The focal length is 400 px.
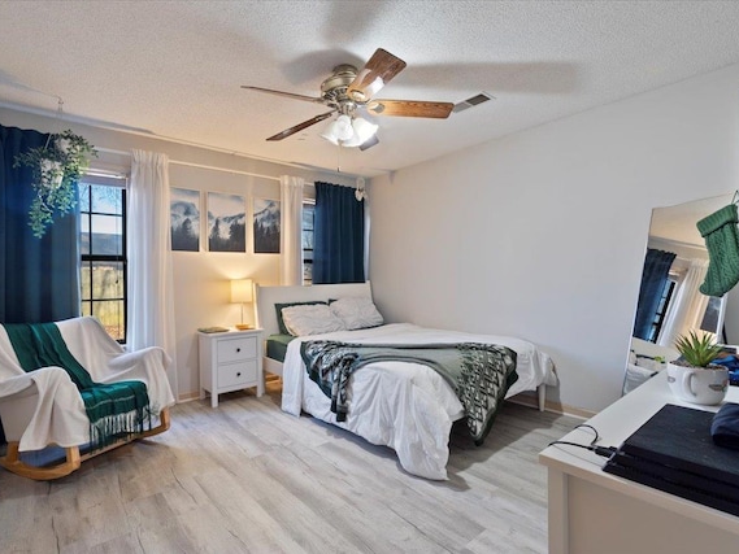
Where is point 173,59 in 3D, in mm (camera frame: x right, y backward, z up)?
(-1157, -2281, 1284)

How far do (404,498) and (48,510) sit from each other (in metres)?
1.88

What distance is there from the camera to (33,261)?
113 inches

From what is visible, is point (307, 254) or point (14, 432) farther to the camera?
point (307, 254)

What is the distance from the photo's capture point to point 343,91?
242 centimetres

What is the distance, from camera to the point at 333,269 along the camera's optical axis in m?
4.79

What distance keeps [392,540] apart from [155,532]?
1.14m

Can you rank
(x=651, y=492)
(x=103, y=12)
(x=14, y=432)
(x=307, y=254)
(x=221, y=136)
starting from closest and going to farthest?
(x=651, y=492), (x=103, y=12), (x=14, y=432), (x=221, y=136), (x=307, y=254)

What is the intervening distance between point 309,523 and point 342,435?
105 centimetres

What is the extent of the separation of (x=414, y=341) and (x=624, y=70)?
2409mm

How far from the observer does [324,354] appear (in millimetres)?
3118

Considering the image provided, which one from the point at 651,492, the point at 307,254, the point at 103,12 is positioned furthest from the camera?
the point at 307,254

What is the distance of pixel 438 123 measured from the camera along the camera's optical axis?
338cm

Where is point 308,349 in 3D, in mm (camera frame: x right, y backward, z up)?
(-520, -3321, -615)

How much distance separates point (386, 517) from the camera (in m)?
2.01

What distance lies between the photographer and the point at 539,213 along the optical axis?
3.55 m

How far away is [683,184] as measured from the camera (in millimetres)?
2801

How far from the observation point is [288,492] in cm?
222

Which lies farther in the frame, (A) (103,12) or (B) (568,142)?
(B) (568,142)

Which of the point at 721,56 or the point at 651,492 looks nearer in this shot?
the point at 651,492

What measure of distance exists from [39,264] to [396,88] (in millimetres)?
2960

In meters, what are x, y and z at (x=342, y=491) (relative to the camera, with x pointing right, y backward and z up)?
(-0.16, -2.24, -1.22)

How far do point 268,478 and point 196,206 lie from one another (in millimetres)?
2682
